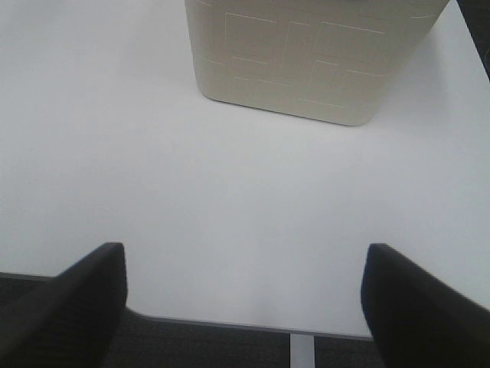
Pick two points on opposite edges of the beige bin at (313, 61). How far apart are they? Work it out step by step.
Physical size ≈ 18.0 cm
Edge pixels: (193, 63), (406, 63)
Size in pixels = 406 - 193 = 213 px
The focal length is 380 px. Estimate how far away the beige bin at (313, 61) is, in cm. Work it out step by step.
Distance = focal length * physical size / size in pixels = 380 * 18.0 / 213 = 32.1 cm
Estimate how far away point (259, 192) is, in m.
0.34
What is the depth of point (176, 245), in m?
0.30
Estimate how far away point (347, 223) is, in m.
0.32
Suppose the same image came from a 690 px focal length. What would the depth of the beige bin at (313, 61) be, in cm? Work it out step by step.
Distance = focal length * physical size / size in pixels = 690 * 18.0 / 213 = 58.3 cm
